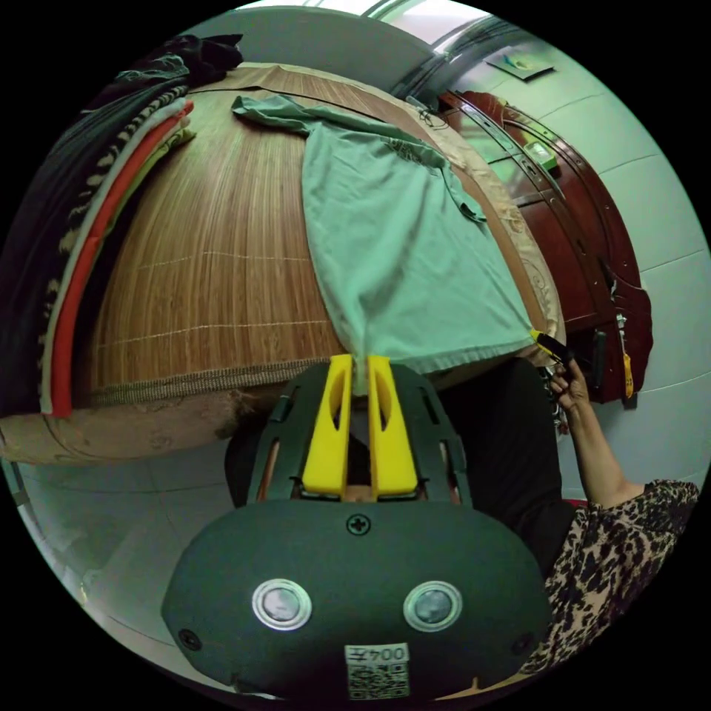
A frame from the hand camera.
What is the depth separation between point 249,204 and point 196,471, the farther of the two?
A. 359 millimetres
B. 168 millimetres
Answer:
A.
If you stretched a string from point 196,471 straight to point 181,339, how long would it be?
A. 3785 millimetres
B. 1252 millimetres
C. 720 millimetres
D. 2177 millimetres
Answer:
C.
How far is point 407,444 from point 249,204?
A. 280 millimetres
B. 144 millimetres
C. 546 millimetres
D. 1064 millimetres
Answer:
A.
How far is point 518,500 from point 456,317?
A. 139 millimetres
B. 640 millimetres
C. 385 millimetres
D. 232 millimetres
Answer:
C.
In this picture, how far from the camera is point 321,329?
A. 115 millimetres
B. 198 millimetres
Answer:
B.
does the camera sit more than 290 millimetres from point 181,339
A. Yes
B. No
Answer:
B.
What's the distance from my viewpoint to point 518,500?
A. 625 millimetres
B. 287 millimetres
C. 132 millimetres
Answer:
B.
